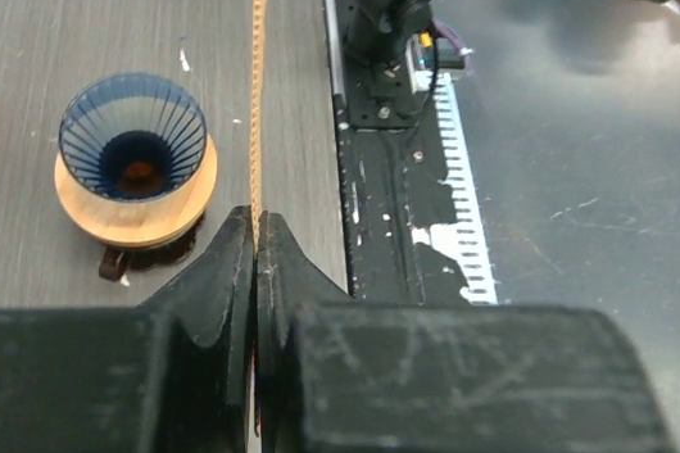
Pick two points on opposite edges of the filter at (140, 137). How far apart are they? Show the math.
Physical size ≈ 9.6 cm
Opposite edges: (59, 137), (207, 137)
Size in the image = 207 - 59 = 148 px
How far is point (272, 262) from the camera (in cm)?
10.2
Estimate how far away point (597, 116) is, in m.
0.588
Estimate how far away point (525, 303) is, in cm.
48.8
